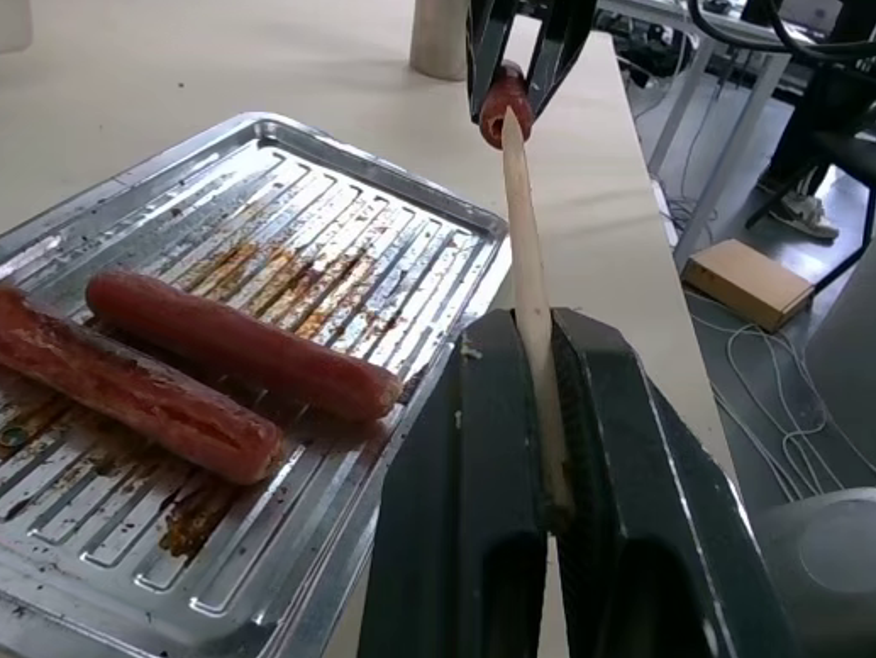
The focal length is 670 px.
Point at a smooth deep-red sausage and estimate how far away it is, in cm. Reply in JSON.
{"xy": [190, 419], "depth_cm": 16.3}
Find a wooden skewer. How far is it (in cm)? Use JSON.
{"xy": [529, 289], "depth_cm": 10.3}
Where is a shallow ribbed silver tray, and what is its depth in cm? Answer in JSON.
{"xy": [116, 567], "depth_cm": 13.9}
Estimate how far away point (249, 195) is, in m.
0.274
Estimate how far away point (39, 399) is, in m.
0.168
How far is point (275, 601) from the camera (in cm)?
14.0
